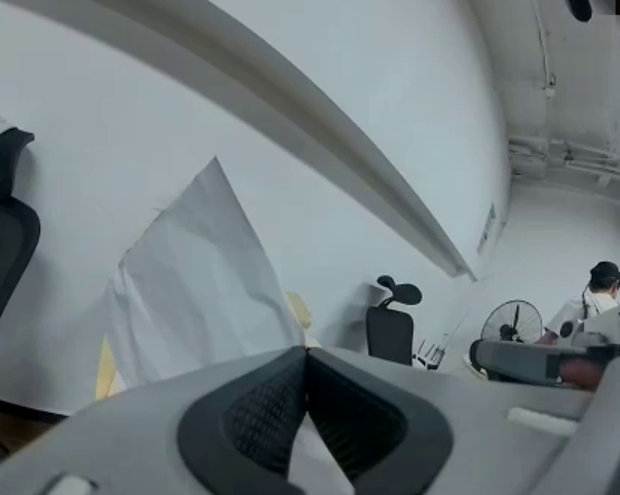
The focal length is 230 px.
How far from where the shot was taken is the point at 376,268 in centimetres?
131.8

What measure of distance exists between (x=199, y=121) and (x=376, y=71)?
621 mm

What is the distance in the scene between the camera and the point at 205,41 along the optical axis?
460 millimetres

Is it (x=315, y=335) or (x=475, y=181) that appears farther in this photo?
(x=475, y=181)

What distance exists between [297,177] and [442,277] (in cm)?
207.2

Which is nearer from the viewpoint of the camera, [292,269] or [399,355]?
[292,269]

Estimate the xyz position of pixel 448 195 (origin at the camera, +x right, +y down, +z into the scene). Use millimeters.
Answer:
(884, -329, 1294)

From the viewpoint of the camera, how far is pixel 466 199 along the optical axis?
1556 millimetres

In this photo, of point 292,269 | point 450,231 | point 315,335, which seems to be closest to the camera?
point 292,269

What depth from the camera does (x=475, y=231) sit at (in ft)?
6.47

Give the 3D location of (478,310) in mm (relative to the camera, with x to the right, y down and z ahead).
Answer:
(2320, 882, 2668)

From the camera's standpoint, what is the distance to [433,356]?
2.32 metres

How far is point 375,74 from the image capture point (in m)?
0.66

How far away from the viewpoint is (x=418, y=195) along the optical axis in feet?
3.42

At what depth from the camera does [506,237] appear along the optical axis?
2775 millimetres

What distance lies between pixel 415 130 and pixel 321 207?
21.83 inches

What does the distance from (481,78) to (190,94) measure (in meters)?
2.10

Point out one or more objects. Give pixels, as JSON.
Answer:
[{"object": "sheet", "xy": [201, 286]}]
